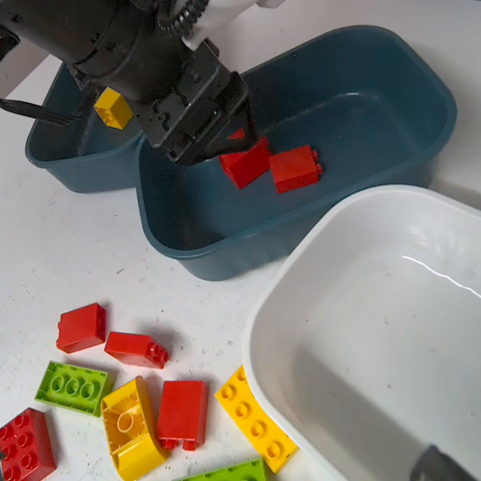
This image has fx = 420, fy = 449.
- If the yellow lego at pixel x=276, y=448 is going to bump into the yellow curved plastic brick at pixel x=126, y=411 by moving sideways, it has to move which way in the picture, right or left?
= left
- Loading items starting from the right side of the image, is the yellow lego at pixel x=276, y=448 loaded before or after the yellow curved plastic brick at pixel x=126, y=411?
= before
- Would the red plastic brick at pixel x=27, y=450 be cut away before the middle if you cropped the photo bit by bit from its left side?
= yes
